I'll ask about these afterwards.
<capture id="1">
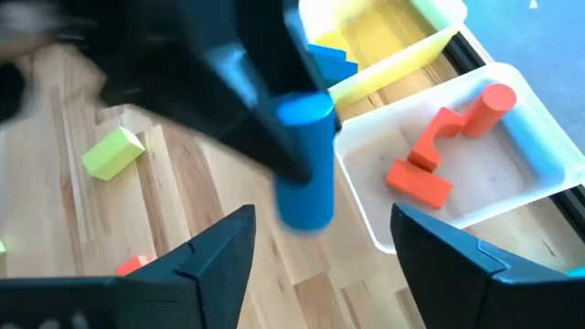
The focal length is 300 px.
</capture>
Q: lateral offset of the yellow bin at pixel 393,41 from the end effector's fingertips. Right by 111 millimetres.
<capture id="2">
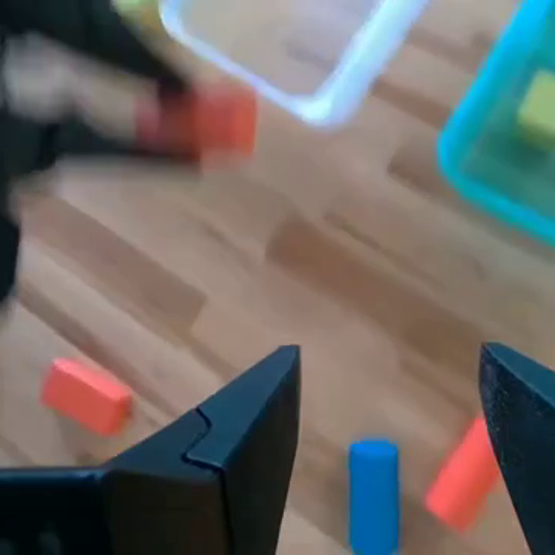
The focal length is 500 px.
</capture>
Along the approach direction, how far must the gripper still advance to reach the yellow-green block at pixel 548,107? Roughly 212 millimetres.
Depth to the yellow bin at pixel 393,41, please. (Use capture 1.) Roughly 377 millimetres.
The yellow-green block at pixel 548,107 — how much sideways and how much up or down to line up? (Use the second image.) Right by 106 millimetres / up by 48 millimetres.
